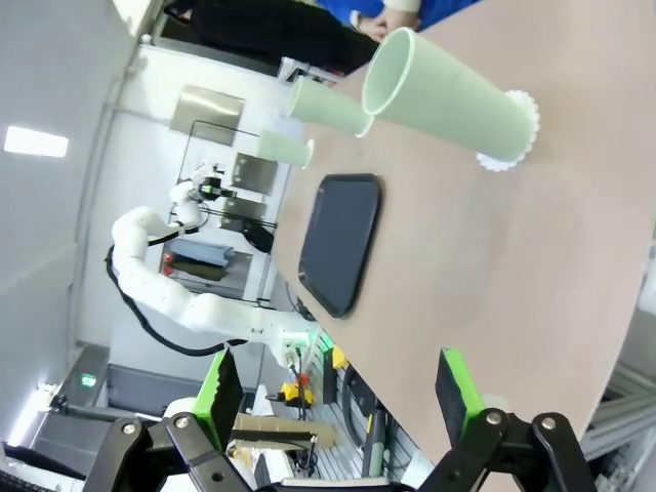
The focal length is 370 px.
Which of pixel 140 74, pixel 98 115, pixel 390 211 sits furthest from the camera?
pixel 140 74

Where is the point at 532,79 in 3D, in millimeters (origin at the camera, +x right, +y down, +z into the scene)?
(219, -195, 331)

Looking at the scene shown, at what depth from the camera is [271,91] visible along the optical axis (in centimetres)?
418.1

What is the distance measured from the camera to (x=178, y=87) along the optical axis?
3800 millimetres

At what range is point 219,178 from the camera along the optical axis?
1327 mm

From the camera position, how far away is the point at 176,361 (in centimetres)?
439.2

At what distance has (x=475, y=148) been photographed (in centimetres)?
34.0

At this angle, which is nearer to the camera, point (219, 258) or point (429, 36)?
point (429, 36)

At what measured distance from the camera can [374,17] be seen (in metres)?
0.75

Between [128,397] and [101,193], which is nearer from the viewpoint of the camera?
[101,193]

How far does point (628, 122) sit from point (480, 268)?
214 mm

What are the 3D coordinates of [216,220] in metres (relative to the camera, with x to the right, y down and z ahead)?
(-1.368, -0.450, 4.291)

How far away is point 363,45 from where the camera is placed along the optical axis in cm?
227.7

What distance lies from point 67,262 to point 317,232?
3.80m

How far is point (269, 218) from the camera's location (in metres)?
4.49

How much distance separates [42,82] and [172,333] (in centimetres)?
327.1

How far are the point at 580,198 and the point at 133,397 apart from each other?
560.3cm

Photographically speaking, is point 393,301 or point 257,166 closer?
point 393,301

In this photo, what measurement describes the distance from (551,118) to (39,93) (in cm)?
304.0

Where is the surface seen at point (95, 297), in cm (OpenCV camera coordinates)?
(-287.0, 47.8, 389.1)

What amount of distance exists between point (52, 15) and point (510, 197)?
9.568ft

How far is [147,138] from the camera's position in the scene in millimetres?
3790

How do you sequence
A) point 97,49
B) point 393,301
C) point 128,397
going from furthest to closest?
point 128,397 → point 97,49 → point 393,301
